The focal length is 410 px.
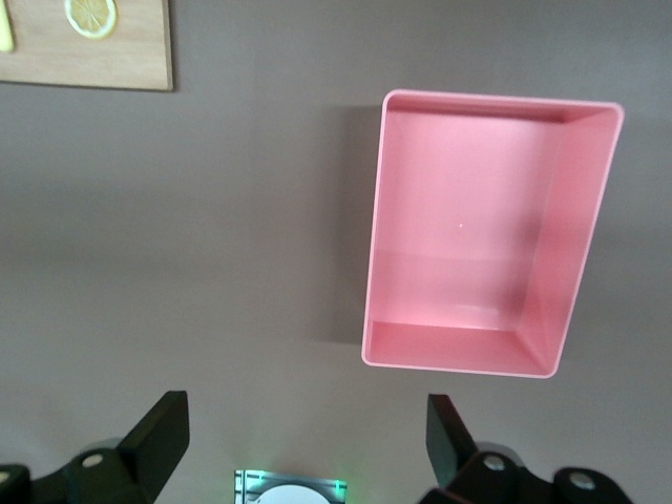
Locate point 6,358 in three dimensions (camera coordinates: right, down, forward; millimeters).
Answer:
(-535, 169, 649)

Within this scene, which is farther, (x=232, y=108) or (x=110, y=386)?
(x=110, y=386)

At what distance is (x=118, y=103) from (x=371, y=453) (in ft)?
2.112

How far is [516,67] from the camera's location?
1.576 ft

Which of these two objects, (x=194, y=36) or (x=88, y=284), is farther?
(x=88, y=284)

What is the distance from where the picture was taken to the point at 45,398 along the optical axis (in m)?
0.670

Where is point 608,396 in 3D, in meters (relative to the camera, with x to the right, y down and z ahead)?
(0.410, 0.217, 0.611)

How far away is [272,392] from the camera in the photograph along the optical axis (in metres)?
0.644

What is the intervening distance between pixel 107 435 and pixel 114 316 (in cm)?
23.4

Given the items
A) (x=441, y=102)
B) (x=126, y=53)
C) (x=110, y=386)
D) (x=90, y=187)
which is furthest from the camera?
(x=110, y=386)

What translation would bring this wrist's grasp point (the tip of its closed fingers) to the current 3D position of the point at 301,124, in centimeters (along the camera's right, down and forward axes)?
(-3.6, -22.4, 35.2)

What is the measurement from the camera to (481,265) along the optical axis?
558 mm

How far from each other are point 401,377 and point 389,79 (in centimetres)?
42.4

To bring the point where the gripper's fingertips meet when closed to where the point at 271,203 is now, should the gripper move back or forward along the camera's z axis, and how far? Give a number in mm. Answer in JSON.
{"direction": "forward", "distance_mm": 385}

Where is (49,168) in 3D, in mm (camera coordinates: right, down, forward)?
(-394, -116, 549)

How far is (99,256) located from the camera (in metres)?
0.586

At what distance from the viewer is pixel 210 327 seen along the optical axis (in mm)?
613

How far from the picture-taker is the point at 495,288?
0.568 metres

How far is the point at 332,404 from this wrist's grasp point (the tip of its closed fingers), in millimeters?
515

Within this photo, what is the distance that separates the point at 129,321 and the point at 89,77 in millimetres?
344

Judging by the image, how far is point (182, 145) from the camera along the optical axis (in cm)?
53.1

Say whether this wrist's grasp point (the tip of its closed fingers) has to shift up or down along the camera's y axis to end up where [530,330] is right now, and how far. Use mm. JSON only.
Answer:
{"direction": "down", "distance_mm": 45}

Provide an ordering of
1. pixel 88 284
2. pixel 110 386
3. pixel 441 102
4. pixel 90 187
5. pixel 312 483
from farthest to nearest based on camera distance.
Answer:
pixel 312 483, pixel 110 386, pixel 88 284, pixel 90 187, pixel 441 102

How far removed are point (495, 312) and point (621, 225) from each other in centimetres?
19.8

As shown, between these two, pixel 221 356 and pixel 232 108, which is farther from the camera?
pixel 221 356

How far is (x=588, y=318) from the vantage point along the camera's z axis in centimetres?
57.4

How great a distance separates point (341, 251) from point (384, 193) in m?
0.099
